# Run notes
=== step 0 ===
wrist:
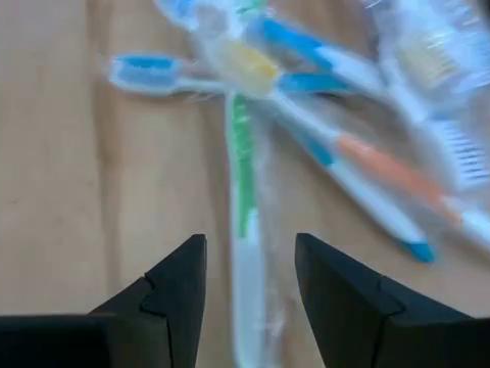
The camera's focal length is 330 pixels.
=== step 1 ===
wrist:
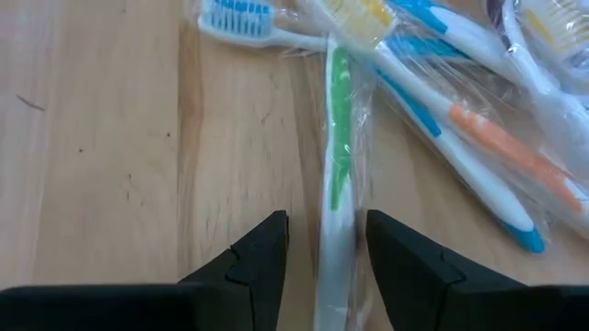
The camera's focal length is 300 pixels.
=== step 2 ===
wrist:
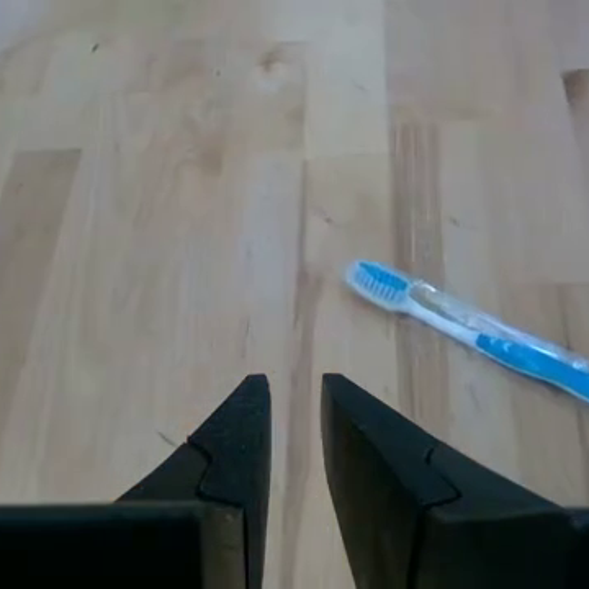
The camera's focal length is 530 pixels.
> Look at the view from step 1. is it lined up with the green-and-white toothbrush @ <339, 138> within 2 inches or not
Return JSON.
{"value": true}
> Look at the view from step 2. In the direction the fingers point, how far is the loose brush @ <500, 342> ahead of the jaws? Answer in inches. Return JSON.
{"value_in": 4.6}
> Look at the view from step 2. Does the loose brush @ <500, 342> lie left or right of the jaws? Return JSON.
{"value": "right"}
